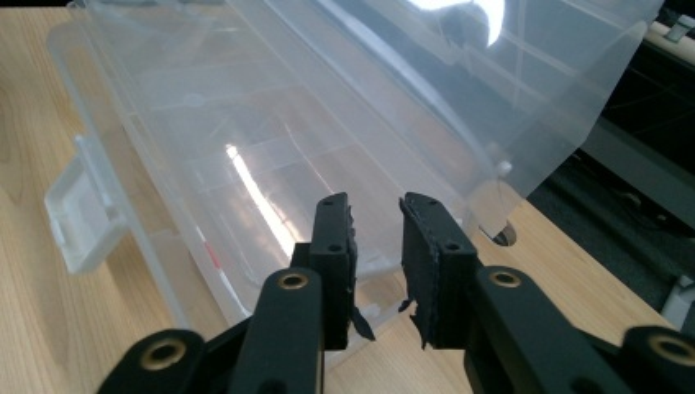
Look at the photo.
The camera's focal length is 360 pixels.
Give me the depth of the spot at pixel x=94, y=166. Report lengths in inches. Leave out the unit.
8.0

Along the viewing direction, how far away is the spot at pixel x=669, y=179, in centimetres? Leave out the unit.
131.1

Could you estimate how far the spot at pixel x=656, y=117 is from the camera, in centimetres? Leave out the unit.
146.9

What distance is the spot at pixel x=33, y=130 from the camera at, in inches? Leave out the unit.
12.9

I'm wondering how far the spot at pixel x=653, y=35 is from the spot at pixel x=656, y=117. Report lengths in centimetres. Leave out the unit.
75.5

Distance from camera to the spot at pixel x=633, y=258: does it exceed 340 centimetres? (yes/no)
No.

